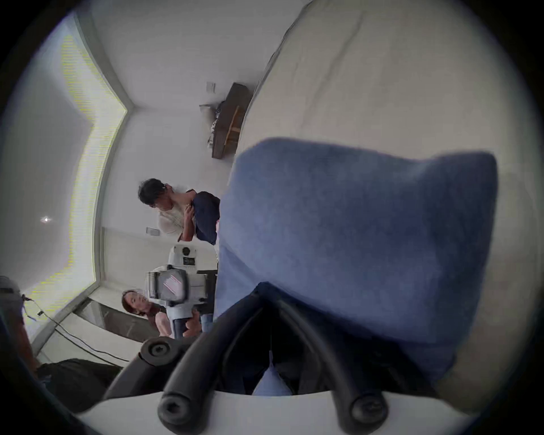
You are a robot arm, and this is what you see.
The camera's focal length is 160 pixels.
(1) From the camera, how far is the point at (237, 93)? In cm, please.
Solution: Maybe 128.5 centimetres.
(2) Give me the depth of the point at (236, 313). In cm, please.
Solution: Looks like 7.0 centimetres.
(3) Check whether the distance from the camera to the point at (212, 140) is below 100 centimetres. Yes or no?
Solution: no
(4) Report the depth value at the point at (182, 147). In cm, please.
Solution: It's roughly 198.1 centimetres from the lens.
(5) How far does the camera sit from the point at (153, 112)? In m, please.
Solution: Its depth is about 1.705 metres.
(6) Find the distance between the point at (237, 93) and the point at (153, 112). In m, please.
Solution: About 1.615 metres apart.
